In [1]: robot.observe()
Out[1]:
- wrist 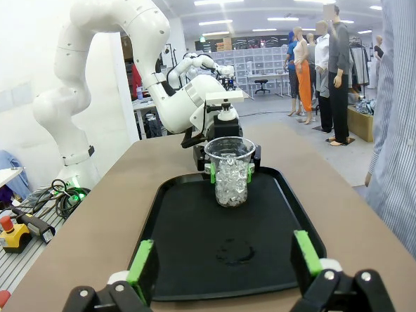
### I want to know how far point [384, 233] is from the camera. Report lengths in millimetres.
Around 291 millimetres.

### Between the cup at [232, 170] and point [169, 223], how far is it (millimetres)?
Around 139 millimetres.

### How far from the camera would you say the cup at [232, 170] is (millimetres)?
Around 411 millimetres.

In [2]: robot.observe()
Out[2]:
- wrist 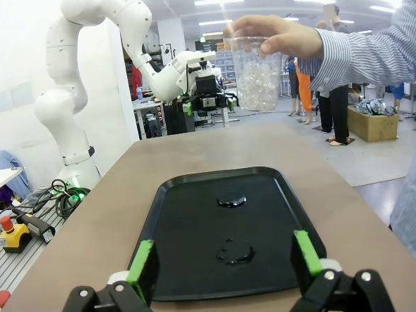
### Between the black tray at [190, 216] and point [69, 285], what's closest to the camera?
Point [69, 285].

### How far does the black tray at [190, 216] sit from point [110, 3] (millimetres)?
Around 636 millimetres.

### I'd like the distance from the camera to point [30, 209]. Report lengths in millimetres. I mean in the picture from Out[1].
Around 740 millimetres.

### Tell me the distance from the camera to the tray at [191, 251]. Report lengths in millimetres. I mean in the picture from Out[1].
Around 341 millimetres.

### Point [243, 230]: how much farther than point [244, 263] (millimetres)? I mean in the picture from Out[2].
Around 66 millimetres.

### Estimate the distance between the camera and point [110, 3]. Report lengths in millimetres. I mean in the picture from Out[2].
Around 621 millimetres.

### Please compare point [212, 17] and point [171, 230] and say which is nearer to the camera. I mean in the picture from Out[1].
Point [171, 230].

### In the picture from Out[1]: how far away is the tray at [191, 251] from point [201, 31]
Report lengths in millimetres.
Around 5751 millimetres.

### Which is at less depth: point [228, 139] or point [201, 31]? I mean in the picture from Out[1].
Point [228, 139].

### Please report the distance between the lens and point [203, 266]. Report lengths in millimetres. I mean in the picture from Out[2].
Around 311 millimetres.

